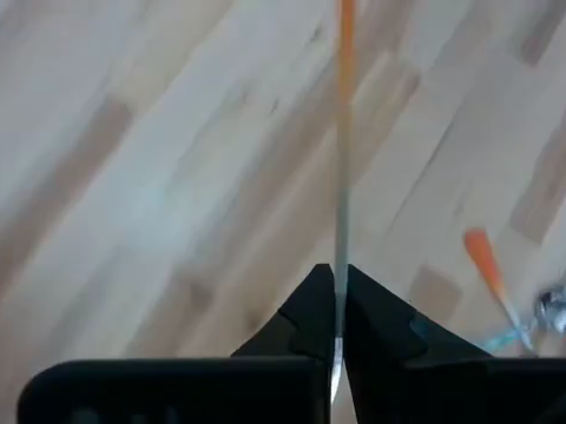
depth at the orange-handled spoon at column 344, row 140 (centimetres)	32.9
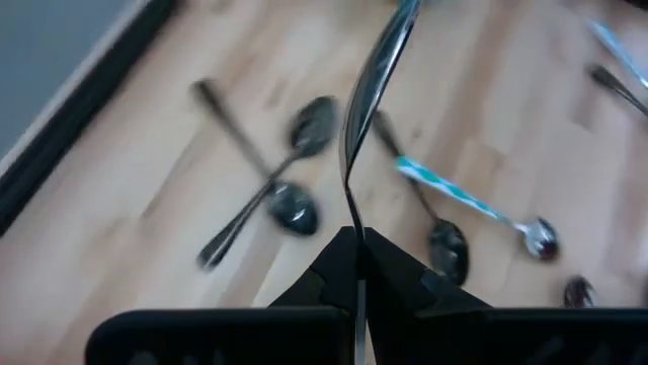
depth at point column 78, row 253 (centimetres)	29.5
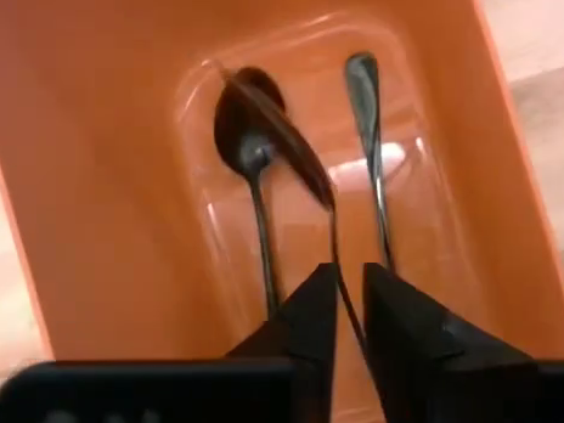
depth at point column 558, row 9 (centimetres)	21.5
